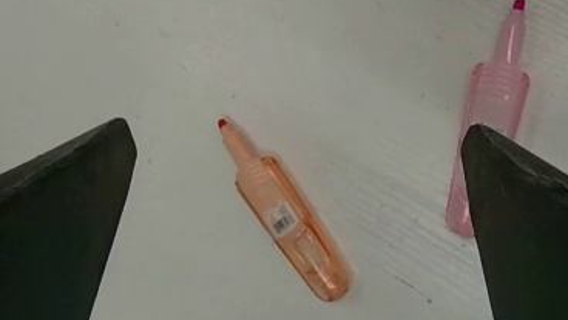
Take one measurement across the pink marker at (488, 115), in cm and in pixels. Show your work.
Real size ≈ 2.5 cm
Opposite edges: (465, 111), (518, 122)
Size in the image = √((518 − 465)² + (122 − 111)²) = 54 px
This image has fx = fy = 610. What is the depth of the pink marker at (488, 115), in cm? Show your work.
Depth = focal length × real size ÷ size in the image = 610 × 2.5 ÷ 54 = 28.2 cm
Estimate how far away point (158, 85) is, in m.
0.372
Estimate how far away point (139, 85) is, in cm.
37.7
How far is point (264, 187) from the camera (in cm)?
32.9
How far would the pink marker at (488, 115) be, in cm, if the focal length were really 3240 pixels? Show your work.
Depth = focal length × real size ÷ size in the image = 3240 × 2.5 ÷ 54 = 150.0 cm
